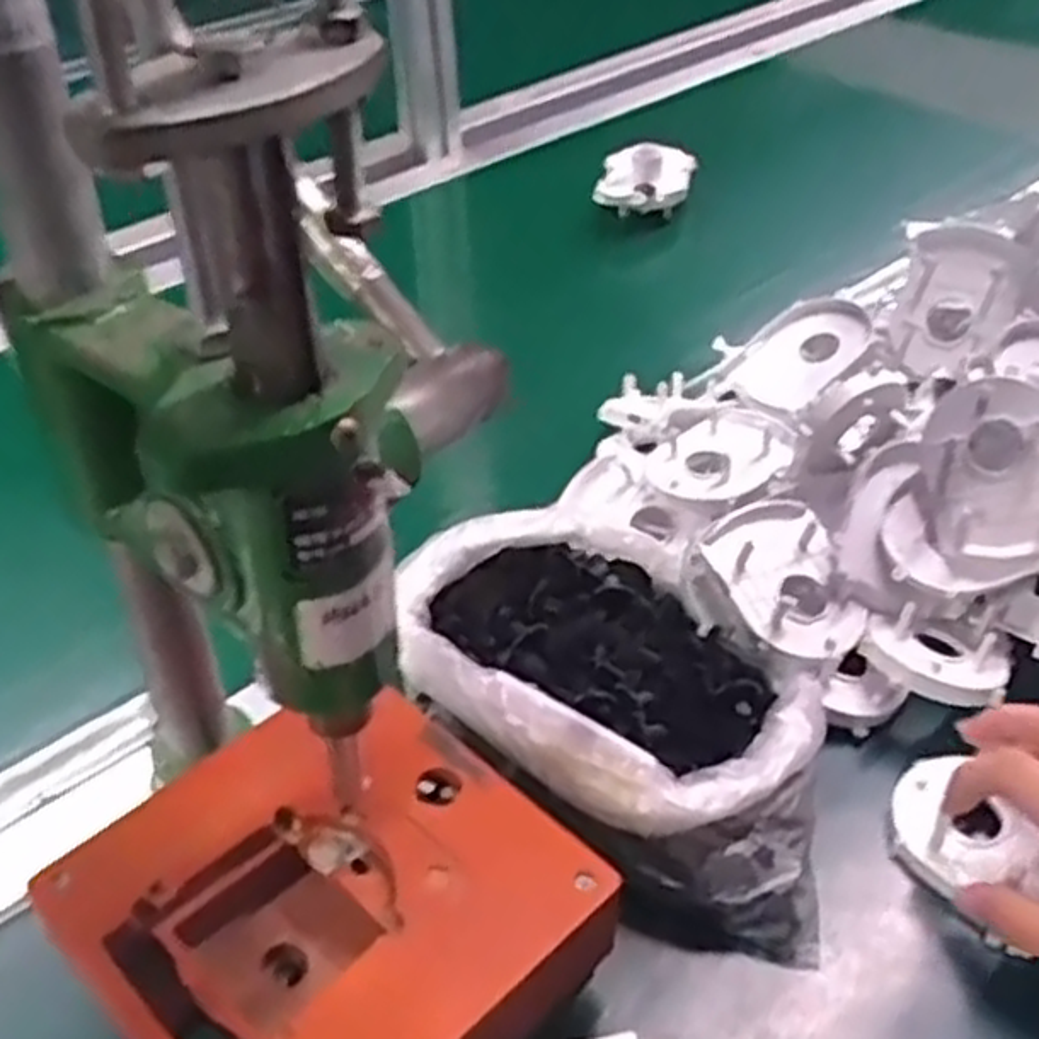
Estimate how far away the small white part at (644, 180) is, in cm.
92.4
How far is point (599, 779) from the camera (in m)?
0.466
